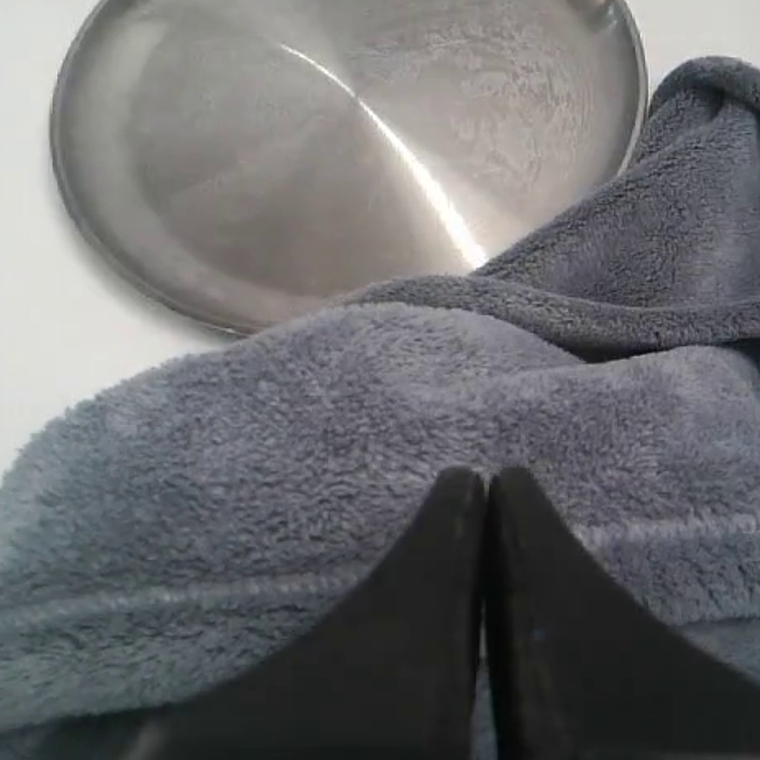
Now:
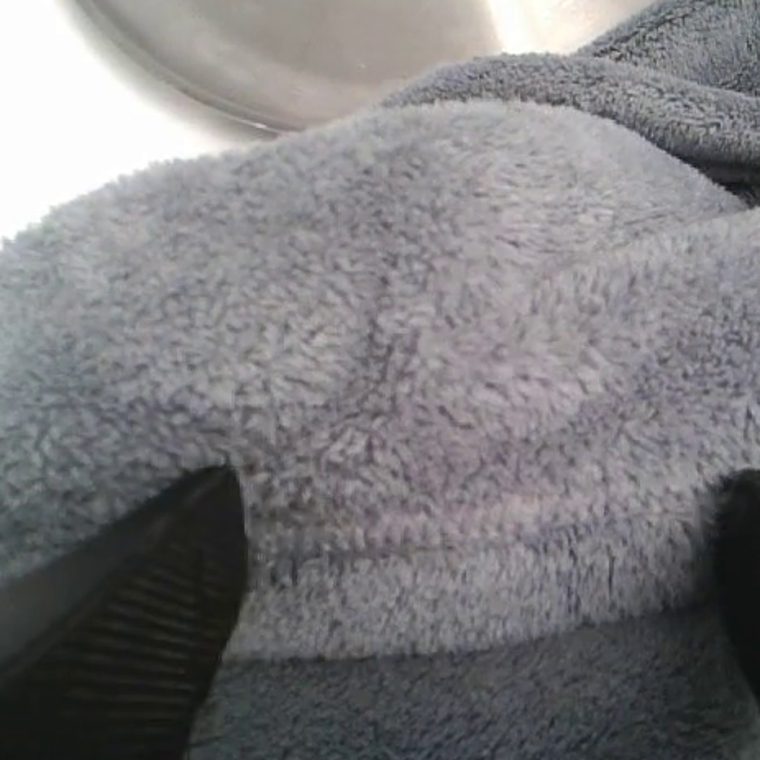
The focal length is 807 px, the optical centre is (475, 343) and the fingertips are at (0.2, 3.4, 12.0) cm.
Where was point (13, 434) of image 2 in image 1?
[61, 515]
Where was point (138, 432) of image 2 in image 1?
[141, 500]
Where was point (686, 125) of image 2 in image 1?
[550, 322]
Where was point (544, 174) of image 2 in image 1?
[435, 346]
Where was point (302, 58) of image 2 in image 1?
[265, 278]
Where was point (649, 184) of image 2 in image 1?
[519, 356]
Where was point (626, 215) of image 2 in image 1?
[499, 373]
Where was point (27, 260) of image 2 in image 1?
[82, 418]
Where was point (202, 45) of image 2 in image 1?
[184, 271]
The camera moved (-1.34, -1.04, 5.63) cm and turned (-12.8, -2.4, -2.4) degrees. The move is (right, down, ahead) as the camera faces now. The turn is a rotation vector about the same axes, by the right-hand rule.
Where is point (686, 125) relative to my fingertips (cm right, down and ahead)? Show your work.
In image 1: (550, 322)
Lens distortion: small
Without the rotation = (550, 322) rotated by (12.8, 2.4, 2.4) degrees = (592, 141)
Disparity in x = 592 - 686 = -94 px
Pixels from centre = 592 - 475 = 117 px
Depth = (focal length * move right - pixels from centre * move ahead) / disparity = (807 * (-1.34) - 117 * 5.63) / (-94) = (-1081.38 - 658.71) / (-94) = -1740.09 / (-94) = 18.5 cm
Right of the camera = (x - centre x) * depth / focal length = (686 - 475) * 18.5 / 807 = 4.8 cm
Down from the camera = (y - centre y) * depth / focal length = (125 - 343) * 18.5 / 807 = -5.0 cm
From the fingertips = (right, down, depth) - fingertips = (4.8, -5.0, 18.5) - (0.2, 3.4, 12.0) = (4.6, -8.4, 6.5) cm
Between the fingers? no
